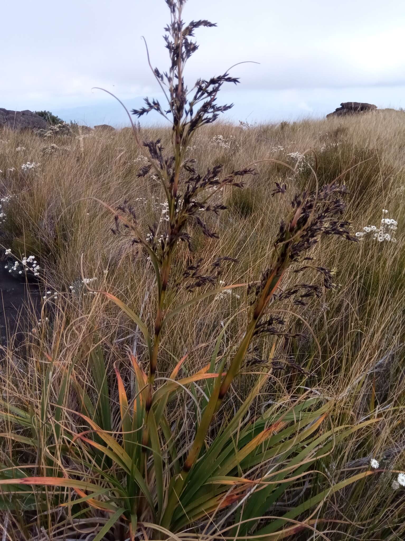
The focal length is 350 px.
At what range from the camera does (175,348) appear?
1.94 meters

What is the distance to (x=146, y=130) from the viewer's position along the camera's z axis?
8617 mm

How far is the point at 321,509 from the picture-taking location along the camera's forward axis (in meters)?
1.23

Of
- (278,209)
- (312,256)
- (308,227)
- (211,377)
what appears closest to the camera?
(308,227)

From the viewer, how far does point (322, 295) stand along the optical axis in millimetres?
2160

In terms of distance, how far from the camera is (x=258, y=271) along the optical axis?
2.44 m

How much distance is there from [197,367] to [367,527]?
92cm

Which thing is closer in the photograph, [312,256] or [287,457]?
[287,457]

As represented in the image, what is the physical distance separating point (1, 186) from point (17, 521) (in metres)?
4.45

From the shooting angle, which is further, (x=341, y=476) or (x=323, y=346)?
(x=323, y=346)

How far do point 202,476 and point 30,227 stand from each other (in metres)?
3.14

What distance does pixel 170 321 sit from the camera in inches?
82.7

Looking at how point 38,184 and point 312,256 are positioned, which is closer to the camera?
point 312,256

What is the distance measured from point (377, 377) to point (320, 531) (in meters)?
0.91

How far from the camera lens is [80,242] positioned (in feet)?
10.1

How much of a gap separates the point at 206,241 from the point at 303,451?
2.03m

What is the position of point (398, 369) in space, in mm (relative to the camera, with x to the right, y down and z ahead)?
(1043, 530, 1850)

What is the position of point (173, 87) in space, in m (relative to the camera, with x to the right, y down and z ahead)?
(-0.06, -0.39, 0.75)

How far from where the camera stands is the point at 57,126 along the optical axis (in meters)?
8.14

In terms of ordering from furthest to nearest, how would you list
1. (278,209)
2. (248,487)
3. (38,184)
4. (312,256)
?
(38,184), (278,209), (312,256), (248,487)

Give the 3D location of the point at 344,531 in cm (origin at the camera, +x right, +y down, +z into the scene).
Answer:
(51, 93, 124)

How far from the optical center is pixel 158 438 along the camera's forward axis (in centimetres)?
115

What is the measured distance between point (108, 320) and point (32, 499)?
3.38 feet
